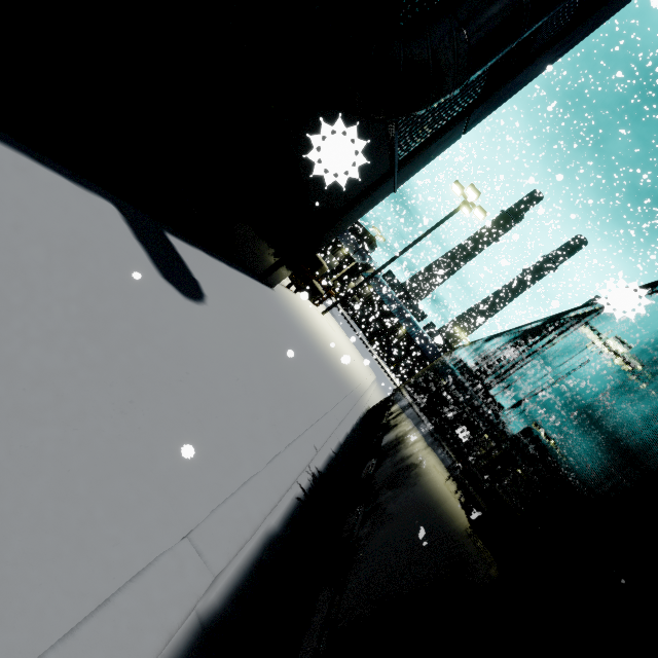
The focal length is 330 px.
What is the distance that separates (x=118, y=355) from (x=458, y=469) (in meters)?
2.68

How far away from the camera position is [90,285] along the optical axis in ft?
9.92

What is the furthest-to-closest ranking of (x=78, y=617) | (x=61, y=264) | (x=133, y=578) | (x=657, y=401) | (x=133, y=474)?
(x=61, y=264), (x=133, y=474), (x=133, y=578), (x=78, y=617), (x=657, y=401)

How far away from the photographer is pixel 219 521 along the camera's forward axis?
8.06 feet

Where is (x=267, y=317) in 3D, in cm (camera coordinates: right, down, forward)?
(-145, -28, 780)

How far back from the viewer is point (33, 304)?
2.35 m

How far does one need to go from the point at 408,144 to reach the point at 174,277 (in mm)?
7217

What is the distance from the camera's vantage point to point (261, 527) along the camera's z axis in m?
3.16

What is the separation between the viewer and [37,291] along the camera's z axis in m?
2.46

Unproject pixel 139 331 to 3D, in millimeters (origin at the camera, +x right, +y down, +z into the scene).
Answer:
(-1847, 25, 3203)

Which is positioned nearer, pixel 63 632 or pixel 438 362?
pixel 63 632

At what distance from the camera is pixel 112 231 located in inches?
158

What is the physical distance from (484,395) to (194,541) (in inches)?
97.9

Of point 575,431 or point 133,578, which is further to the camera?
point 133,578

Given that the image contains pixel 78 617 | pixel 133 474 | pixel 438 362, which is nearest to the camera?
pixel 78 617

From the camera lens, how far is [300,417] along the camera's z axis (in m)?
5.33

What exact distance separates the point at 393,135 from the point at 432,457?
7.55 meters

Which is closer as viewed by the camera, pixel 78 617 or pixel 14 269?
pixel 78 617

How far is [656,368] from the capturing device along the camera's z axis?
4.50 feet

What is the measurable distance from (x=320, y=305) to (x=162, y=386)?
58.3 feet

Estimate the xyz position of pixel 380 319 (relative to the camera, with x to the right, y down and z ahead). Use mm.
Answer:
(9030, -1699, 57219)

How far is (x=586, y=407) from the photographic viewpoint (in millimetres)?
1462

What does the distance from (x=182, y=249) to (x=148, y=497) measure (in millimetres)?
4653
